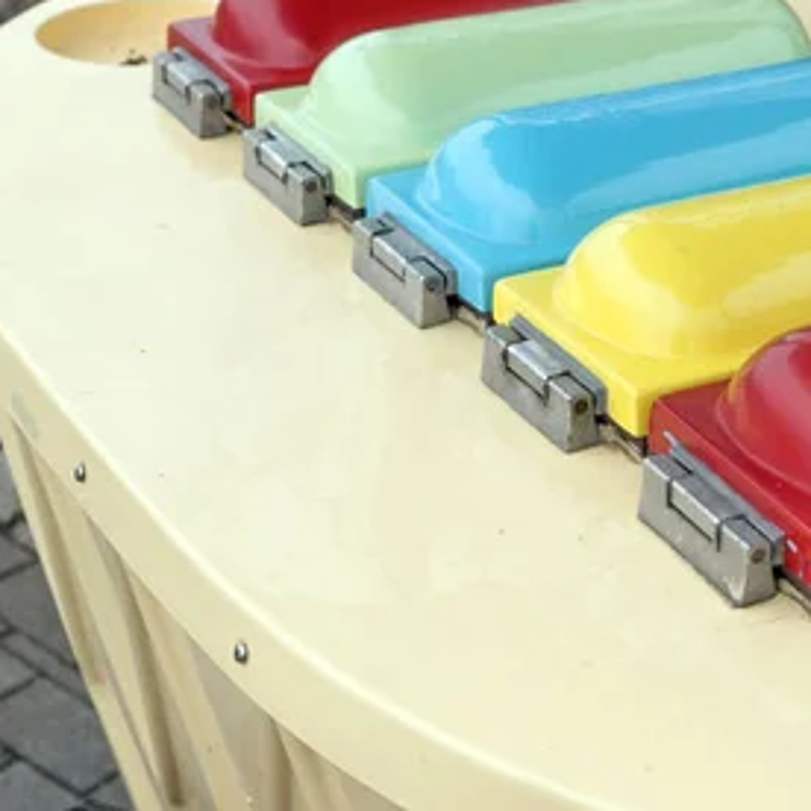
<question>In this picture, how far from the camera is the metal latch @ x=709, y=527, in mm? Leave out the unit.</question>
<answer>1540</answer>
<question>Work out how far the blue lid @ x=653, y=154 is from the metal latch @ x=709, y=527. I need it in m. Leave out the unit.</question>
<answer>0.307</answer>
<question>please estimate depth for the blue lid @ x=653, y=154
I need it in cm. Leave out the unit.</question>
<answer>179.1</answer>
